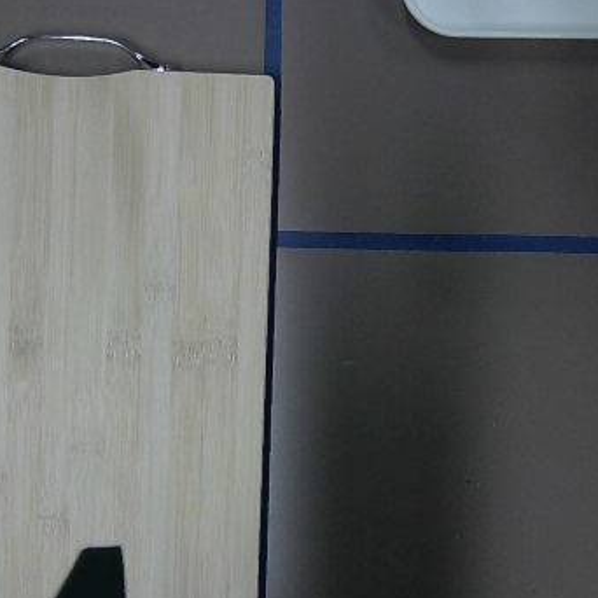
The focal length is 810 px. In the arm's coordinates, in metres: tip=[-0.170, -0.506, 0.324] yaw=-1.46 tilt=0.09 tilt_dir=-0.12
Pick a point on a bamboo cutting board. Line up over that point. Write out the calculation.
Bamboo cutting board: at (62, 233)
Spot straight below the gripper: (316, 356)
Error right in the picture ≈ -0.144 m
Error up in the picture ≈ 0.076 m
Picture right, in the arm's axes = (cos(yaw), sin(yaw)) = (cos(-1.46), sin(-1.46)) = (0.111, -0.994)
Picture up, in the arm's axes = (-sin(yaw), cos(yaw)) = (0.994, 0.111)
Move = error right · picture right + error up · picture up = -0.144 · (0.111, -0.994) + 0.076 · (0.994, 0.111) = (0.060, 0.152) m
Goal = tip + move = (-0.170, -0.506) + (0.060, 0.152) = (-0.110, -0.354) m
Length of the move = √(0.060² + 0.152²) = 0.163 m
Already lined up (within 0.02 m)? 0.163 ≥ 0.02, so no
